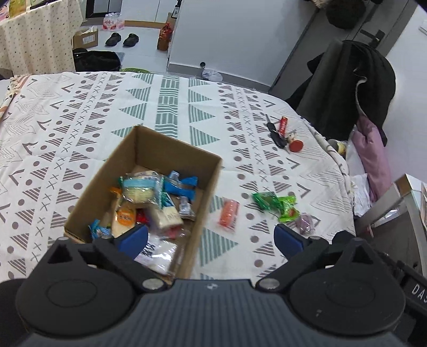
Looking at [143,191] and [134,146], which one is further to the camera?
[134,146]

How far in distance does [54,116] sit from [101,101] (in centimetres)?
14.1

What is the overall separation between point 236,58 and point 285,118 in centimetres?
113.5

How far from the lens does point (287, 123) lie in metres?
0.585

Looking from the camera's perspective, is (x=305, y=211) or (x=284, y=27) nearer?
(x=305, y=211)

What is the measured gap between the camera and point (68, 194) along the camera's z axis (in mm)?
288

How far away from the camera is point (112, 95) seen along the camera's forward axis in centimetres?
47.0

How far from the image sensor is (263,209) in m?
0.399

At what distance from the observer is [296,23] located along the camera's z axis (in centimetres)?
108.3

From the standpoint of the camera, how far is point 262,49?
4.330 feet

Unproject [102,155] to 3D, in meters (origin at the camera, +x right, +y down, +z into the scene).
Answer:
(-0.220, -0.045, 0.361)

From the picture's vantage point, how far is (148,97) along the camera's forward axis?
0.504 meters

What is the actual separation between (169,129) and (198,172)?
171mm

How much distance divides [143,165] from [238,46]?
4.671 ft

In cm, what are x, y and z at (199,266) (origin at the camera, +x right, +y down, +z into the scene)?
(-1.9, 14.2, 29.7)

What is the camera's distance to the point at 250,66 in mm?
1460

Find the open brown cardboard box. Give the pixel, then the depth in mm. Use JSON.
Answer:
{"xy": [187, 158], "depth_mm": 323}

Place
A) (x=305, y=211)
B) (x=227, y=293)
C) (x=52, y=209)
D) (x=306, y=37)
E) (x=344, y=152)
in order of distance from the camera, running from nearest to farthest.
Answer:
(x=227, y=293) < (x=52, y=209) < (x=305, y=211) < (x=344, y=152) < (x=306, y=37)
